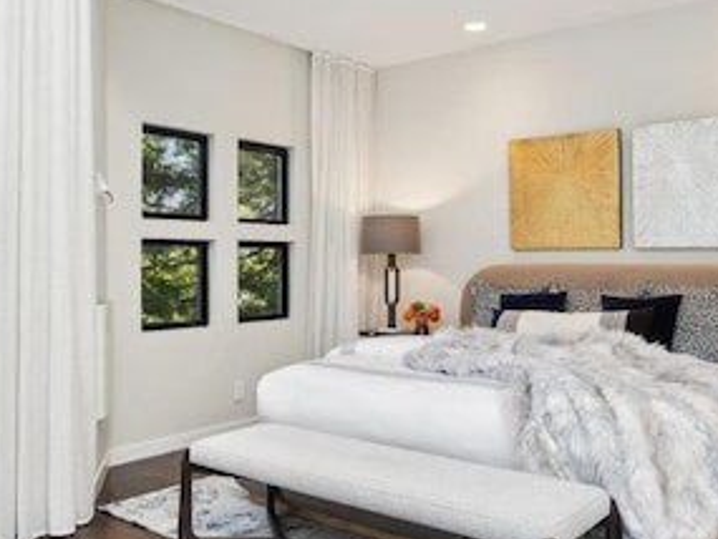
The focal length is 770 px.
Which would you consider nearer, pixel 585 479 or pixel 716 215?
pixel 585 479

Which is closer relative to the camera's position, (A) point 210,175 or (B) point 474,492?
(B) point 474,492

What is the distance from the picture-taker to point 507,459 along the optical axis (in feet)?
9.02

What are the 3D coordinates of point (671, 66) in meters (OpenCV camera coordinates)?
(1.92, -1.25, 4.85)

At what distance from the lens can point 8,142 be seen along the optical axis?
3.26 m

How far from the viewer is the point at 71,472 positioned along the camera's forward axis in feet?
11.1

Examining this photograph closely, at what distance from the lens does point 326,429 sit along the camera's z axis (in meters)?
3.32

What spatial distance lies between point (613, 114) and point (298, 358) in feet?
9.02

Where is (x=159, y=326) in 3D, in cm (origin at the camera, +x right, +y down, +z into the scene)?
(-126, 36, 479)

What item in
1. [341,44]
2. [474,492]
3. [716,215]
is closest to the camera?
[474,492]

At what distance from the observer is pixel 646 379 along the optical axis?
3.04m

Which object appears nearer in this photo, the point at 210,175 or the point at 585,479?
the point at 585,479

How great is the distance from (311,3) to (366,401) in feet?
8.85

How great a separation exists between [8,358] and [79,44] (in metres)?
1.46

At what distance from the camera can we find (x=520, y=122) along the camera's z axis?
5.50 meters

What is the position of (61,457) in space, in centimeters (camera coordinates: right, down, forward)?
(-132, 83, 333)

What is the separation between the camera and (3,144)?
324 cm

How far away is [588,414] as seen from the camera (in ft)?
8.65

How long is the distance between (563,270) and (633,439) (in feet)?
8.94

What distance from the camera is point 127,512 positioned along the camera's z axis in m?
3.65

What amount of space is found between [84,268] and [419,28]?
2.89m

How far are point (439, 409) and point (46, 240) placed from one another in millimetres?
1866

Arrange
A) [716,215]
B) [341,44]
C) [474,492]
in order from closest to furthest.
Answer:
[474,492]
[716,215]
[341,44]
